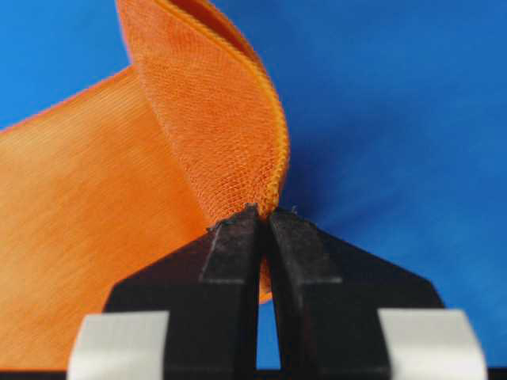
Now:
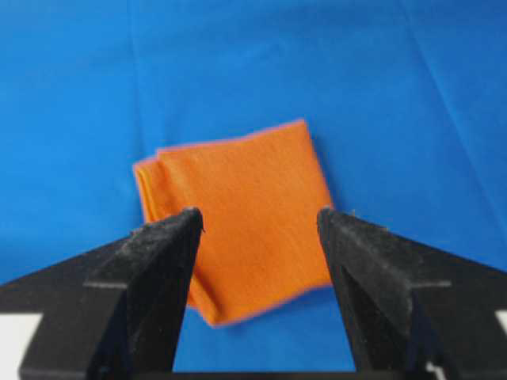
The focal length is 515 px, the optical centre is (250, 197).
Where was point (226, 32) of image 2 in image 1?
out of view
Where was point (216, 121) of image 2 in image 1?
out of view
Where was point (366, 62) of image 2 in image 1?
out of view
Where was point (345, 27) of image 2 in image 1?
out of view
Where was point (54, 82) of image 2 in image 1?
out of view
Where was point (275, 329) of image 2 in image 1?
out of view
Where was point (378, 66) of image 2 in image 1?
out of view
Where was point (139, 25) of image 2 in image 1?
out of view
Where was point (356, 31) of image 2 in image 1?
out of view
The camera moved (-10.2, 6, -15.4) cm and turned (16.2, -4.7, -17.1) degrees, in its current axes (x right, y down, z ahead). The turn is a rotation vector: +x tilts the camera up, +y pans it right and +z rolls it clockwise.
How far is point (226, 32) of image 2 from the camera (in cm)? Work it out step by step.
Same point in image 1: out of view, so can't triangulate
Depth ≈ 48.9 cm
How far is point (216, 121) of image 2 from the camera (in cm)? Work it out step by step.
Same point in image 1: out of view, so can't triangulate
Depth ≈ 44.7 cm
